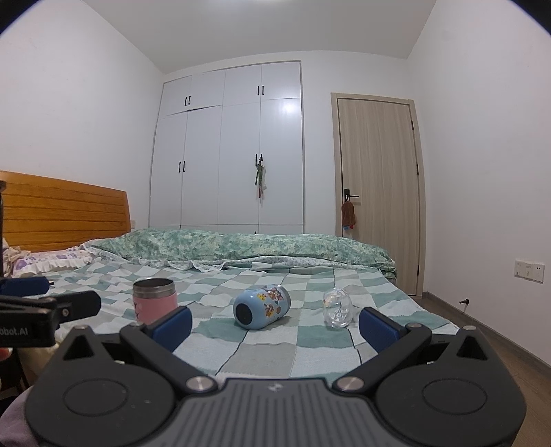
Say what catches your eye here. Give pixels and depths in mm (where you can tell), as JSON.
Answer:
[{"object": "wooden headboard", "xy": [62, 210], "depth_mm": 1323}, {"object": "closed door", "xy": [377, 193], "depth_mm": 2271}, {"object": "clear glass cup", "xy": [338, 307]}, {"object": "blue cup", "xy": [262, 306], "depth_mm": 481}, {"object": "white wardrobe", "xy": [227, 151], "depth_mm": 2441}, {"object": "green patterned duvet", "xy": [241, 246], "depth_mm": 1284}]

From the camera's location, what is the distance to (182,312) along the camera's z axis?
11.5cm

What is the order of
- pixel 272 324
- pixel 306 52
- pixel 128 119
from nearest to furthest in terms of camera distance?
1. pixel 272 324
2. pixel 128 119
3. pixel 306 52

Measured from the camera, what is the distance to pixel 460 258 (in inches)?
63.81

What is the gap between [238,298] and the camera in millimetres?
501

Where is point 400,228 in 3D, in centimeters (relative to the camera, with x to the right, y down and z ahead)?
(116.1, -17.8, 225.8)

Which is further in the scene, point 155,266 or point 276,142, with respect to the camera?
point 276,142

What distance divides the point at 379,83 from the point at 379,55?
45.2 cm

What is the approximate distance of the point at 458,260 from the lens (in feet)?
5.409

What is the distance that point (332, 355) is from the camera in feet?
1.206

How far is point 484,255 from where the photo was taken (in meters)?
1.299

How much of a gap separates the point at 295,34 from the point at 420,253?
2.610 metres

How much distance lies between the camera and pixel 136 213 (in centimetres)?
238.5

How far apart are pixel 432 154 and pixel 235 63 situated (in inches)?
92.83

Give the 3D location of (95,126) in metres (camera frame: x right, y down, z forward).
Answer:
(-1.608, -1.057, 1.631)

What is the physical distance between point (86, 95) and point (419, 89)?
3189 mm

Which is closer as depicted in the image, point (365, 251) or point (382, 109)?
point (365, 251)

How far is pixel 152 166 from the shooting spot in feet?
8.422
